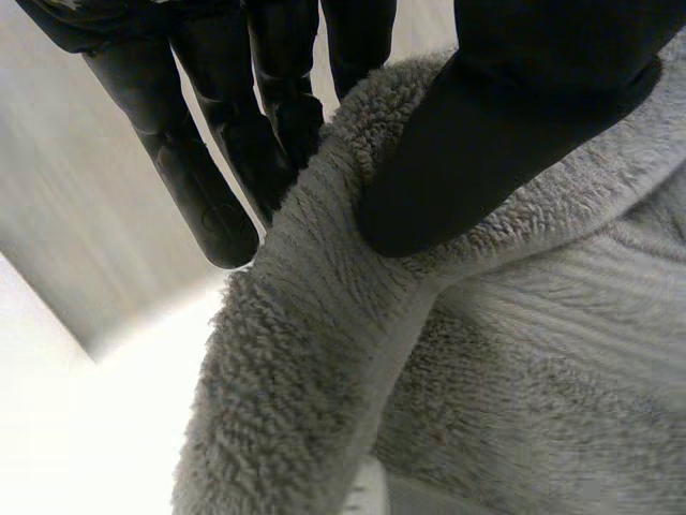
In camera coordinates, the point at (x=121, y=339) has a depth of 64.1 centimetres.
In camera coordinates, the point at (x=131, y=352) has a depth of 57.3 centimetres.
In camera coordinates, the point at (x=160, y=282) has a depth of 68.8 centimetres.
